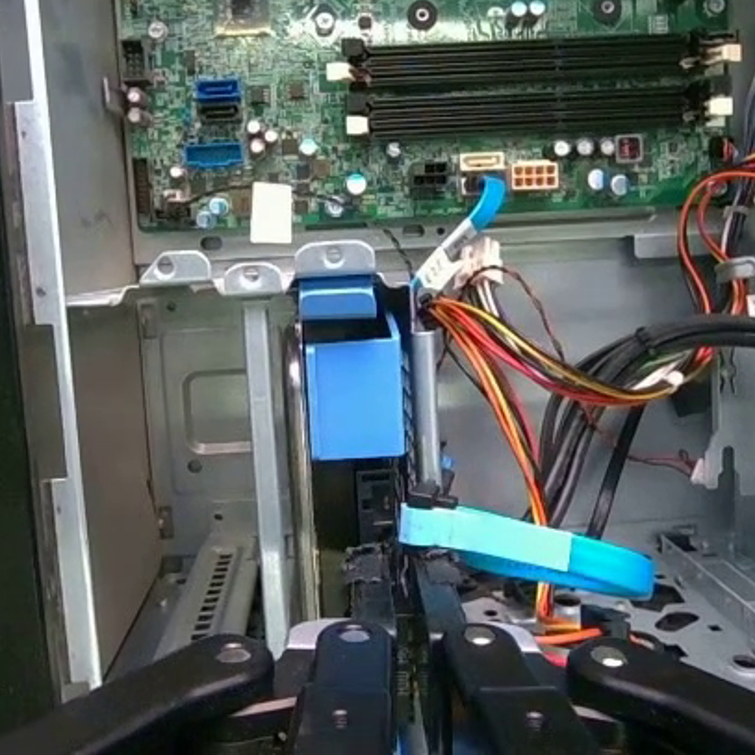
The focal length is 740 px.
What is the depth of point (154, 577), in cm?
30.6
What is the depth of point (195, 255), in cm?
16.0
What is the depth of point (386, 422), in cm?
16.5
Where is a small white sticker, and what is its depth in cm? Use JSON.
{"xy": [271, 210], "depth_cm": 25.8}
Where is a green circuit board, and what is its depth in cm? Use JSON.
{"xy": [290, 32], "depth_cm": 29.9}
